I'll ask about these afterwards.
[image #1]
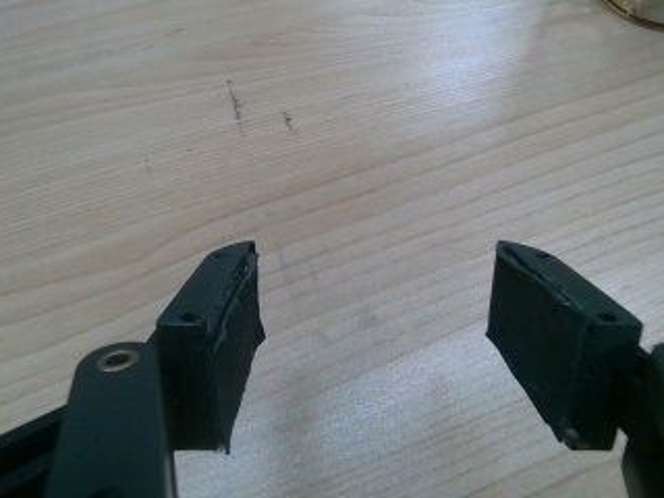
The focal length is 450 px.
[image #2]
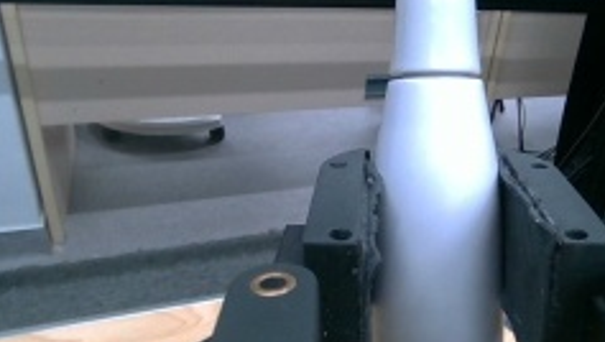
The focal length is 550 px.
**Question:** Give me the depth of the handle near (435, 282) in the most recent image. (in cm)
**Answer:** Around 9.1 cm.

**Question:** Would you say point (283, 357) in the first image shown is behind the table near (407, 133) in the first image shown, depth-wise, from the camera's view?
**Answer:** no

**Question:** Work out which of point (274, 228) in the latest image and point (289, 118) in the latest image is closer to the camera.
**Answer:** Looks like point (274, 228) in the latest image.

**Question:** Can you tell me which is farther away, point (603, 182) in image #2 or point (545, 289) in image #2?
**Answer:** Point (603, 182) in image #2 is further.

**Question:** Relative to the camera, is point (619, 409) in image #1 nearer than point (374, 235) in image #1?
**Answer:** yes

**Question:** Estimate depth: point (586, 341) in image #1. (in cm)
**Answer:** Point (586, 341) in image #1 sits about 7.2 cm away.

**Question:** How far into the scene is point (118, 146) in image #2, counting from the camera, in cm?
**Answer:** Approximately 180.0 cm.

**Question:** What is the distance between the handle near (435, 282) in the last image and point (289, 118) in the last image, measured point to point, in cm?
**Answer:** Just about 196.3 cm.

